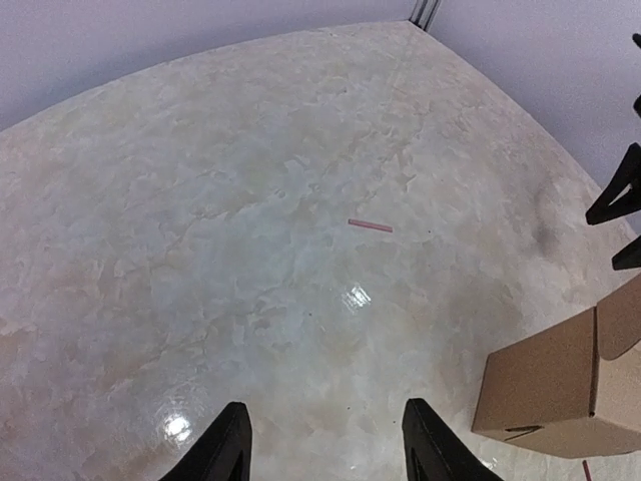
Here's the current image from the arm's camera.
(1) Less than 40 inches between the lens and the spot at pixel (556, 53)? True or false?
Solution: true
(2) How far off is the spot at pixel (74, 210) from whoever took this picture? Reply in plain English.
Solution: It's roughly 8.6 inches from the lens.
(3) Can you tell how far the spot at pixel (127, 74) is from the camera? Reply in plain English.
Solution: Estimated at 12.7 inches.
